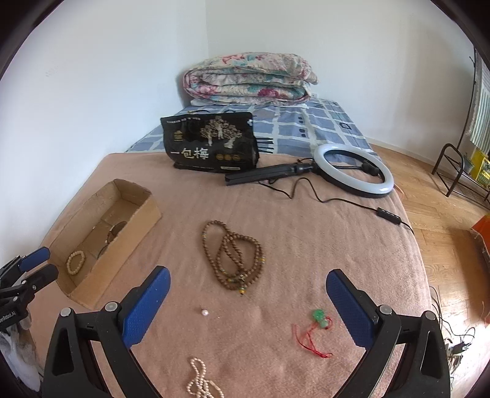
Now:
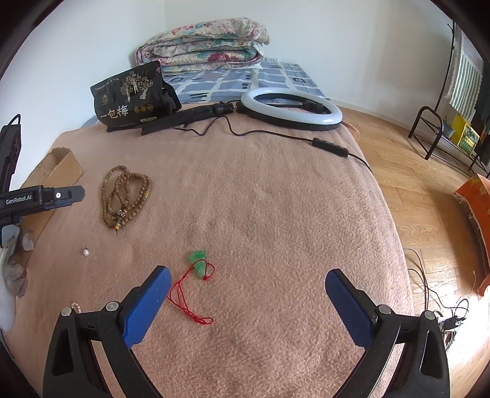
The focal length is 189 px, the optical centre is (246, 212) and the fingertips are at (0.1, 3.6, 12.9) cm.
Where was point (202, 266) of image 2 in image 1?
[324, 320]
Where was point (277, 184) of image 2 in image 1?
[360, 255]
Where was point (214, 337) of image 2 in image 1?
[331, 365]
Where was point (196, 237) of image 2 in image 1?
[315, 299]
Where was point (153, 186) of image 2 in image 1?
[265, 251]
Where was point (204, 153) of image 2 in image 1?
[301, 220]
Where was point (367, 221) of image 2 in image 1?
[412, 279]
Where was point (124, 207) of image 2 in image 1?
[241, 270]
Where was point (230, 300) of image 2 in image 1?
[341, 340]
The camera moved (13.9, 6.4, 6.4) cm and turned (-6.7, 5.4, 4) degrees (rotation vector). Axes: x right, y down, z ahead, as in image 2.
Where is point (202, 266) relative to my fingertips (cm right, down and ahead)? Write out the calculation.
In image 1: (324, 320)
Lens distortion: too large to triangulate
Estimated depth ≈ 17.9 cm
Right of the camera ≈ -4.4 cm
Down from the camera ≈ 5.4 cm
From the fingertips = (right, down, depth) - fingertips = (-4.4, 5.4, 17.9) - (0.1, 3.6, 12.9) = (-4.5, 1.8, 5.0) cm
Between the fingers? no
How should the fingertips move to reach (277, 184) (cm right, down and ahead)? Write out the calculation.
In image 1: (360, 255)
Lens distortion: too large to triangulate
Estimated depth ≈ 24.7 cm
Right of the camera = (x - centre x) * depth / focal length = (277 - 246) * 24.7 / 189 = 4.1 cm
Down from the camera = (y - centre y) * depth / focal length = (184 - 212) * 24.7 / 189 = -3.7 cm
From the fingertips = (right, down, depth) - fingertips = (4.1, -3.7, 24.7) - (0.1, 3.6, 12.9) = (4.0, -7.3, 11.8) cm
Between the fingers? no
